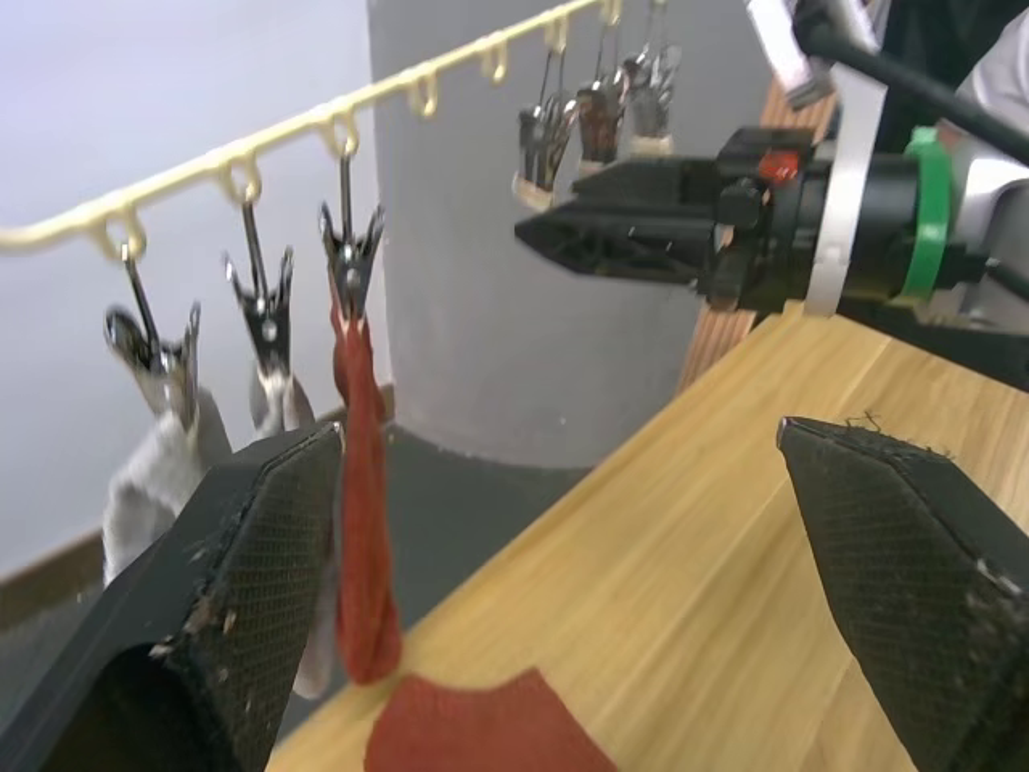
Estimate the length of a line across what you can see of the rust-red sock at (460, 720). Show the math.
Actual size ≈ 9.1 cm
Edge pixels: (377, 720), (576, 720)
Size in pixels = 576 − 377 = 199 px
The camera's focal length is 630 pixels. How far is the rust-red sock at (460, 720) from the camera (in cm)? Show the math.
Depth = focal length × actual size ÷ size in pixels = 630 × 9.1 ÷ 199 = 28.8 cm
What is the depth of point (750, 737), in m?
0.28
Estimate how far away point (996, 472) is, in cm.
41.1
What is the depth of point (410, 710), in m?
0.29
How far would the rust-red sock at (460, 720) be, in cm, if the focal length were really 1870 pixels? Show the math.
Depth = focal length × actual size ÷ size in pixels = 1870 × 9.1 ÷ 199 = 85.5 cm
